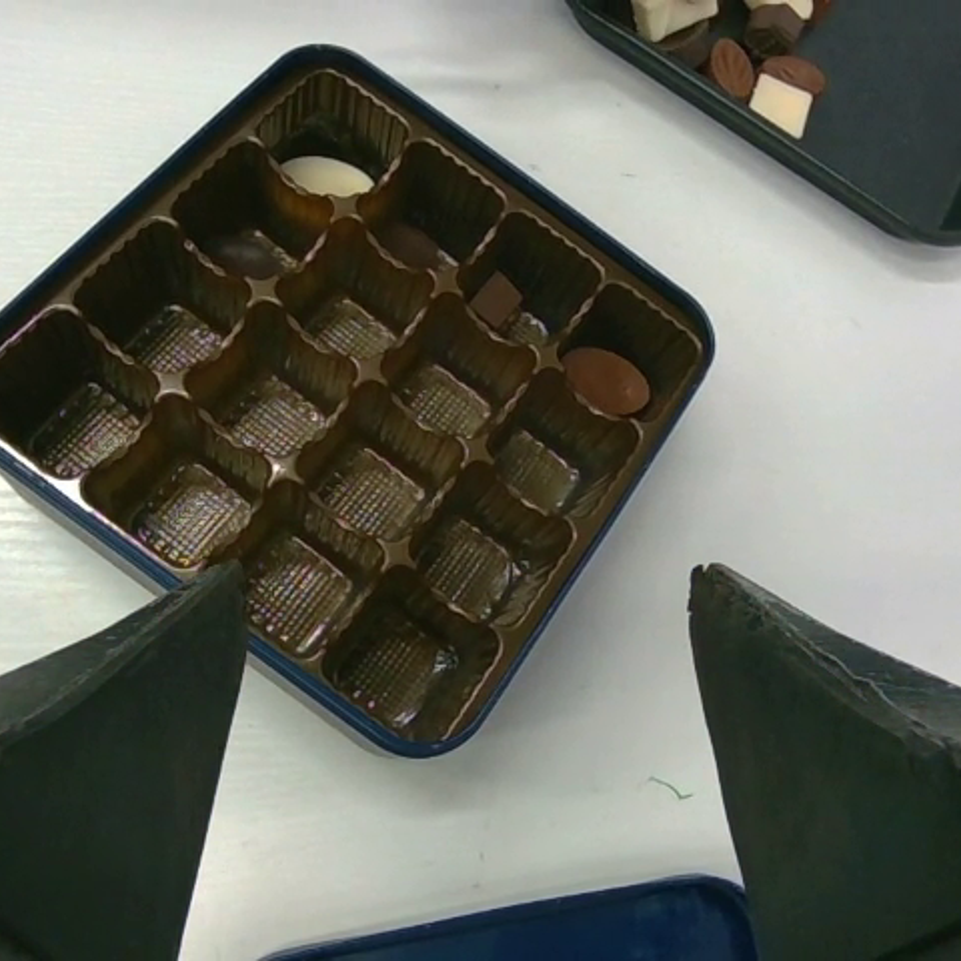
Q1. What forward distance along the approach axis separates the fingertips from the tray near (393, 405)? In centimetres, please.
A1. ~11.8cm

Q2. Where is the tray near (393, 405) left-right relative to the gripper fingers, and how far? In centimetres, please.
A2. left by 2.5cm

